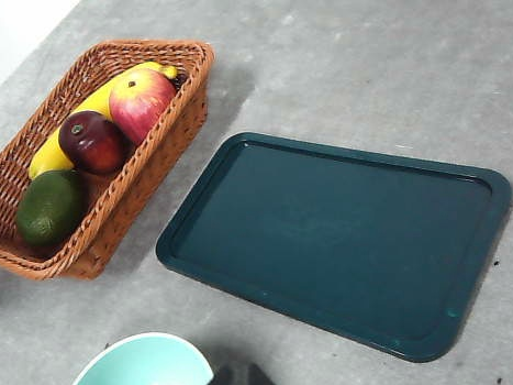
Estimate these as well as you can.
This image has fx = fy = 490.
**Would the dull dark olive-green oval avocado have to move rightward in the picture to reach its centre?**
yes

**Would pushing the red-orange round fruit @ x=142, y=101 to the right, as seen from the camera, move it toward the dull dark olive-green oval avocado?**
no

**If the photo is trimmed a little at a time from the top, which of the dull dark olive-green oval avocado or the red-orange round fruit @ x=142, y=101 gets cut off first?**
the red-orange round fruit

**If the image is revealed gradually from the bottom up, which of the dull dark olive-green oval avocado or the red-orange round fruit @ x=142, y=101 appears first?**
the dull dark olive-green oval avocado

